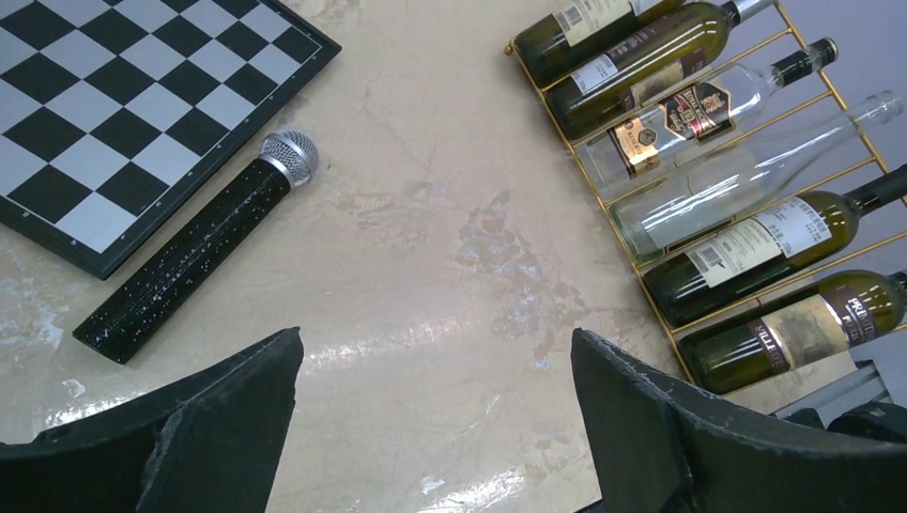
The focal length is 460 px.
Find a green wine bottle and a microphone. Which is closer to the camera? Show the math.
Green wine bottle: pixel (832, 315), depth ~ 45.4 cm
Microphone: pixel (127, 320), depth ~ 31.3 cm
Compare the depths: 31.3 < 45.4
Closer: microphone
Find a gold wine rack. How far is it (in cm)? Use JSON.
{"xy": [788, 31], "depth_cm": 51.4}
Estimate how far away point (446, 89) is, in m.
0.552
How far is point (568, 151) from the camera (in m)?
0.599
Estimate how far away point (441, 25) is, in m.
0.587
